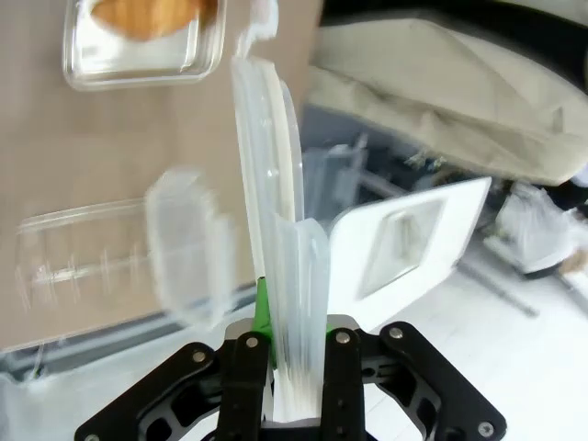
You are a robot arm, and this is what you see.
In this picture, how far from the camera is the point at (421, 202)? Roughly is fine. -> 1.0 metres
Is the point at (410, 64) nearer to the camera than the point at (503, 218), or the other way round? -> the point at (410, 64)
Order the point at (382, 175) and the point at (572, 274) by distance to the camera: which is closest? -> the point at (382, 175)
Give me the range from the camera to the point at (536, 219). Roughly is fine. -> 2.7 metres
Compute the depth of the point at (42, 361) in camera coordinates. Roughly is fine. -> 1.3 metres
